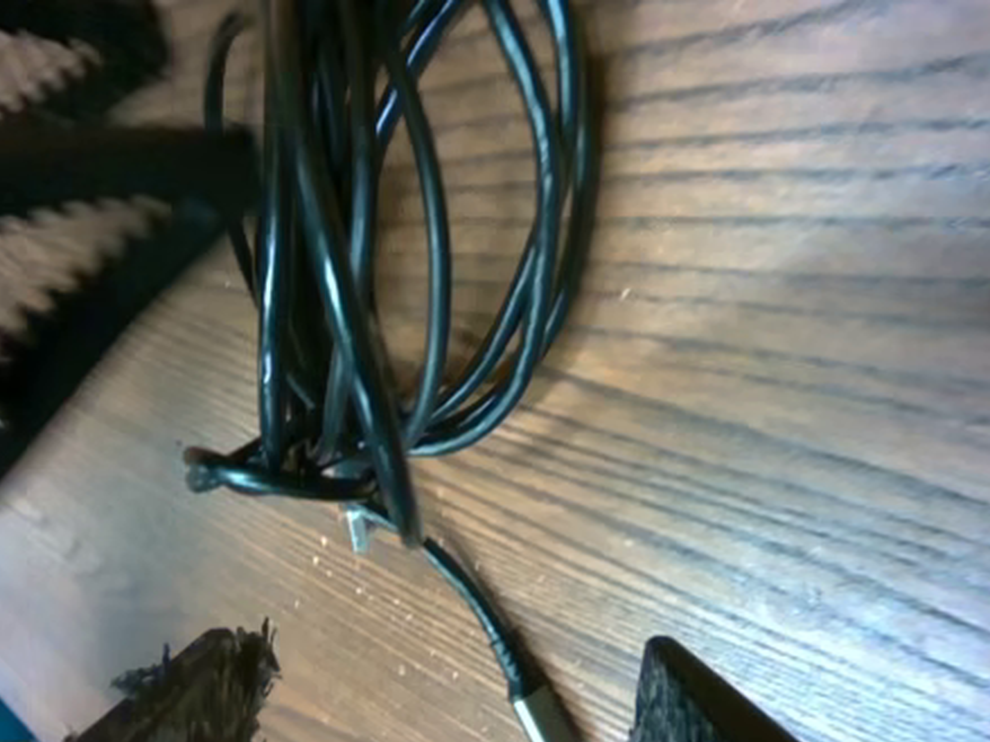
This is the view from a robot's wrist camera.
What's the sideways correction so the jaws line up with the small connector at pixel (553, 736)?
It's 2.6 centimeters right.
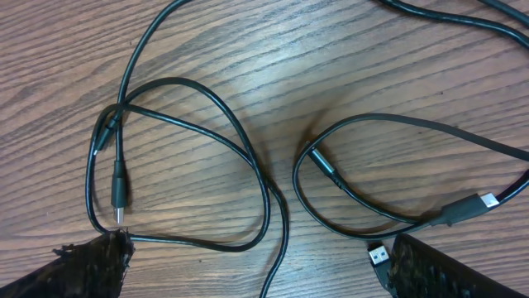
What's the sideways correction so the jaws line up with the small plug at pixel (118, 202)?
It's 11.5 centimeters left.
